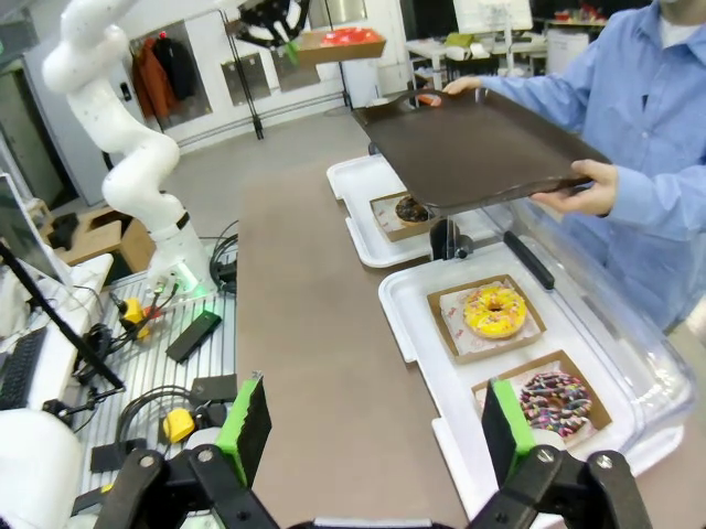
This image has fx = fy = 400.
Input: Which is nearer in depth, the point at (576, 39) or the point at (639, 22)?
Output: The point at (639, 22)
Input: How big is the depth gap between the point at (393, 351) and the point at (531, 478) (centimetres)?
Output: Approximately 50.7 centimeters
Input: What's the range from the camera to the point at (236, 63) (centimetres)?
Output: Approximately 358.4 centimeters
Input: If you stretched a string from the point at (639, 22) straight to the point at (236, 63), how long would it be (centimetres)?
Output: Approximately 396.6 centimeters
